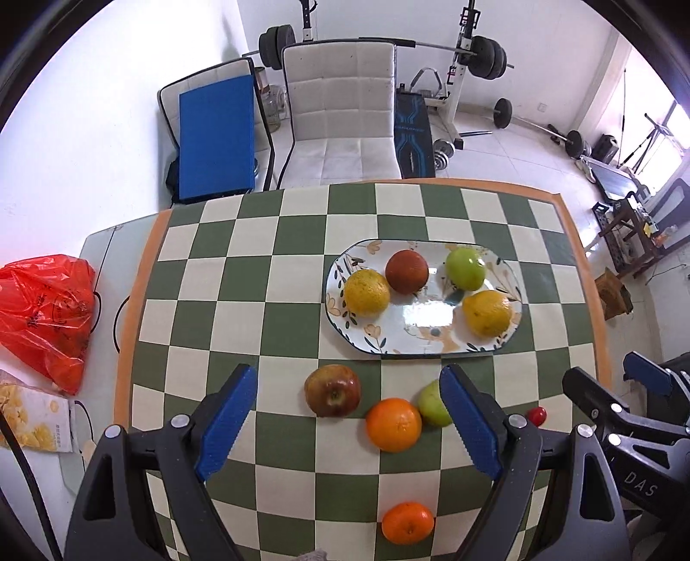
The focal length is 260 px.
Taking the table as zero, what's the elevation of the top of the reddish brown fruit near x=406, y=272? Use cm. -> About 5.9 cm.
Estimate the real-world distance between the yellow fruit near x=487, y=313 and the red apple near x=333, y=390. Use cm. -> About 19.9 cm.
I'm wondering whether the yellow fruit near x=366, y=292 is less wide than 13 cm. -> Yes.
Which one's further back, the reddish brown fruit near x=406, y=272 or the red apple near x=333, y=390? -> The reddish brown fruit.
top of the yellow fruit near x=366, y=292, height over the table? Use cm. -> About 6.2 cm.
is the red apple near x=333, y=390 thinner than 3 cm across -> No.
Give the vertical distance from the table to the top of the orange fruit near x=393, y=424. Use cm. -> About 4.9 cm.
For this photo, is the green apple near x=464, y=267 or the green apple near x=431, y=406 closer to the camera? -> The green apple near x=431, y=406.
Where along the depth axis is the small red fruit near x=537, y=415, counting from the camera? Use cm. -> About 26.7 cm.
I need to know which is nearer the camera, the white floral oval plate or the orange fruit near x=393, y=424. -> The orange fruit.
